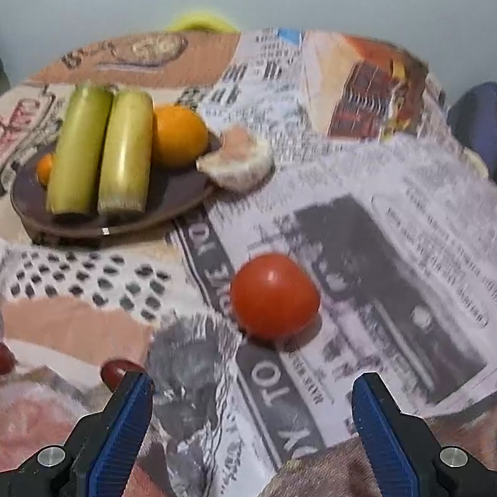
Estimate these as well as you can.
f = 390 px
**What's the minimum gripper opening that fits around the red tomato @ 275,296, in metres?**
0.049 metres

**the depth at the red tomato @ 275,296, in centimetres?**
20.1 centimetres

